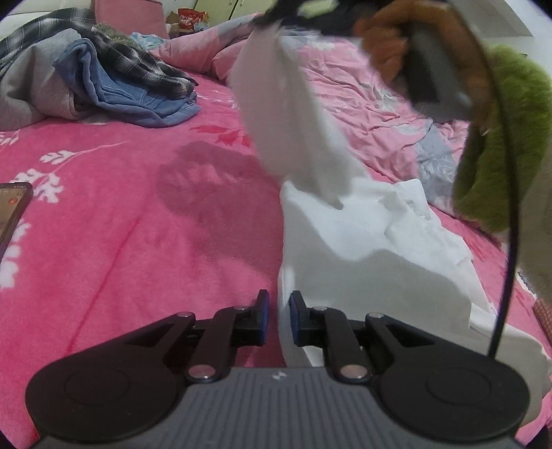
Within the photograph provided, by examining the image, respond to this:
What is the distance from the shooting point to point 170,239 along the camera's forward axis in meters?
0.170

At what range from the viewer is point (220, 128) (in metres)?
0.414

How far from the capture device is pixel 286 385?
0.054 m

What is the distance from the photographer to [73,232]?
0.132 meters

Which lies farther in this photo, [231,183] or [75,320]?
[231,183]

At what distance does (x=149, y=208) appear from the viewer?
184mm

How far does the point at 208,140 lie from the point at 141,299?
0.936 ft

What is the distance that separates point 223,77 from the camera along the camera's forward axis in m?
0.789

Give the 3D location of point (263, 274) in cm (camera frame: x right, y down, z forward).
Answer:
(-1.1, 3.0, 18.0)

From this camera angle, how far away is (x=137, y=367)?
0.177ft

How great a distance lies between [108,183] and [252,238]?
0.138 meters

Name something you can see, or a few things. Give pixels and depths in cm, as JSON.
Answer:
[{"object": "pink bed", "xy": [120, 224], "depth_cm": 15.8}]

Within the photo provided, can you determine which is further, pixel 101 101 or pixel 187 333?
pixel 101 101

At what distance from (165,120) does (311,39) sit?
0.652 metres

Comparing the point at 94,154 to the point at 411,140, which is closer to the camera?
the point at 94,154

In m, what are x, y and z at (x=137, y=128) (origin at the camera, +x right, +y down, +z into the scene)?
(-0.200, -0.148, 0.300)

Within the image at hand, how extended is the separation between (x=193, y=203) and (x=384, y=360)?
191 mm

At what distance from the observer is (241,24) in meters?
0.689
